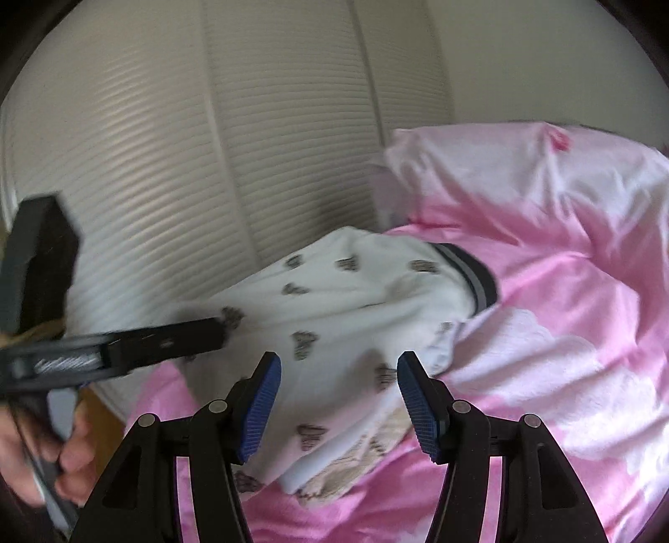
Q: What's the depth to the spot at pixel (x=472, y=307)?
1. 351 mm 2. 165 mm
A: 2
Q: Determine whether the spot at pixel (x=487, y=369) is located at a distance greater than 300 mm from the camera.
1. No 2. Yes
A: 1
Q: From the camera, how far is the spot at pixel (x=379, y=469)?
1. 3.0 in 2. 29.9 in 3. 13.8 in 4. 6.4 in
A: 4
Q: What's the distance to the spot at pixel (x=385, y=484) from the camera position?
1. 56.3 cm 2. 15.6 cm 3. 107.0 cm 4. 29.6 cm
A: 2
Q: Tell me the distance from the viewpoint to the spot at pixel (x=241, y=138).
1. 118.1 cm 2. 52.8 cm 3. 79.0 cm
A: 3
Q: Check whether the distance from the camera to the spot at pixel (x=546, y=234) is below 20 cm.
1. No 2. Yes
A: 1
